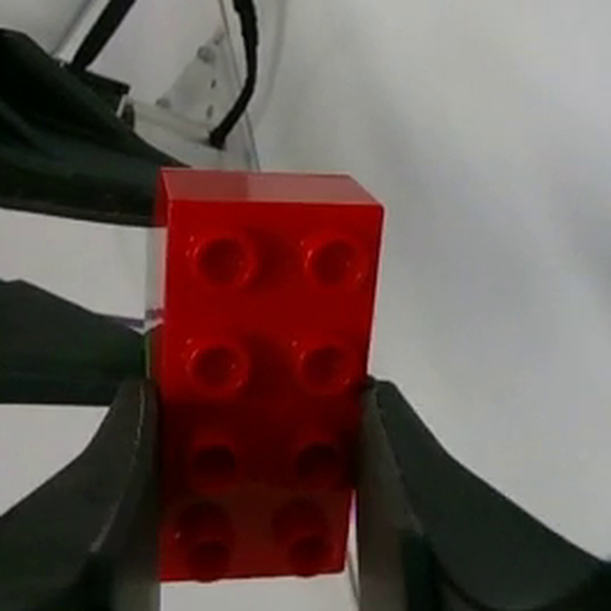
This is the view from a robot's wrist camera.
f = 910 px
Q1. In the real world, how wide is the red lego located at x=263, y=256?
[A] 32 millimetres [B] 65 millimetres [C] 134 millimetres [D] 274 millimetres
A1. A

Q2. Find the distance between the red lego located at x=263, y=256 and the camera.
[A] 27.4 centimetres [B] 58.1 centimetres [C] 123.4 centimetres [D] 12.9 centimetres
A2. D

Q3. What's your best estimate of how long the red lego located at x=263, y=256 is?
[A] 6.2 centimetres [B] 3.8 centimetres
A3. A

